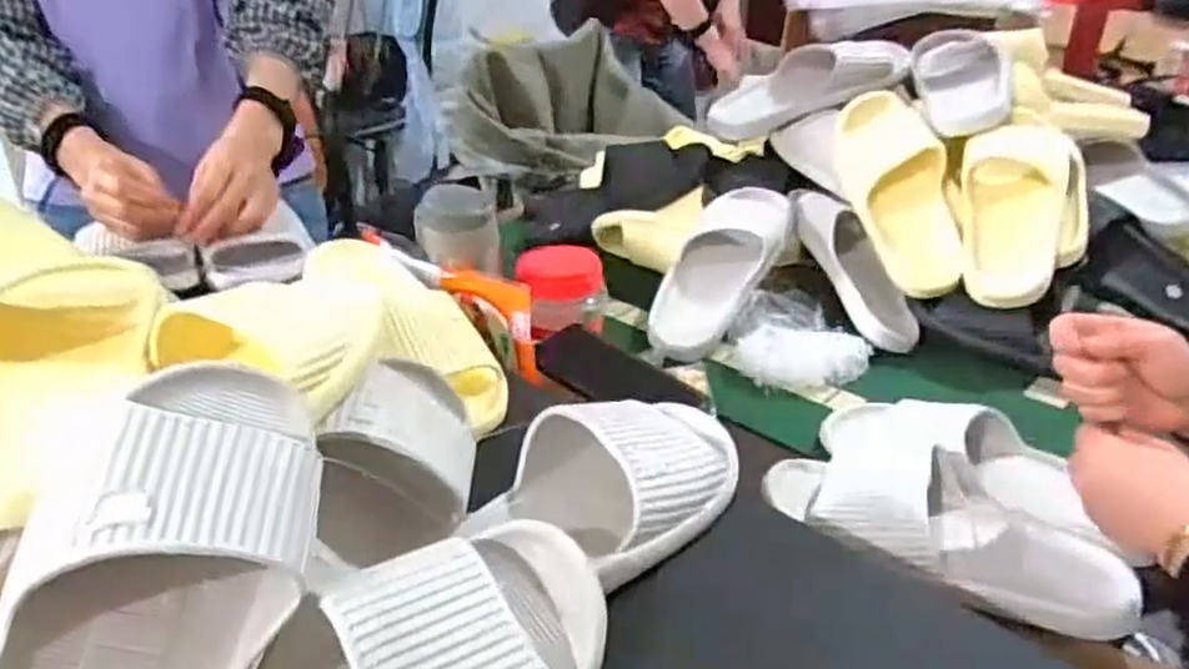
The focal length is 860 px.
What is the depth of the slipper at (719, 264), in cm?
100.1
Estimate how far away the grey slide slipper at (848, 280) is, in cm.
102.0
